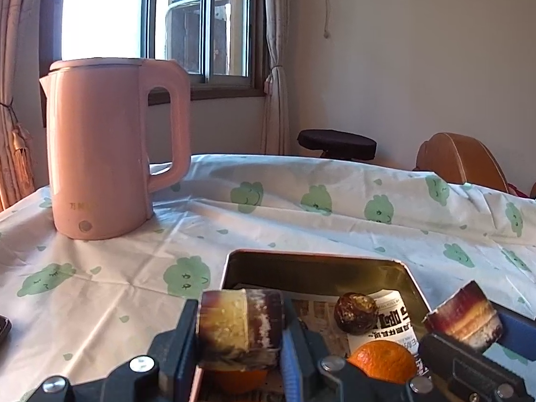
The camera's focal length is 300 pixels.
Question: After turning the printed photo 180 degrees, which side of the smooth pink kettle is the stubby sugarcane chunk on, right or left?
Answer: left

Question: Does the stubby sugarcane chunk sit sideways between the smooth pink kettle and the image's right edge?
Answer: yes

Question: Rebuilding this photo as paper cutout layers, should the smooth pink kettle be placed in front of the stubby sugarcane chunk?
Answer: no

Question: Does the stubby sugarcane chunk miss out on being the less distant of it and the smooth pink kettle from the lens?
Answer: no

Question: A snug case is made for the stubby sugarcane chunk and another for the smooth pink kettle. Which case should the gripper reach for to store the smooth pink kettle, the bigger box or the smaller box?
Answer: the bigger box

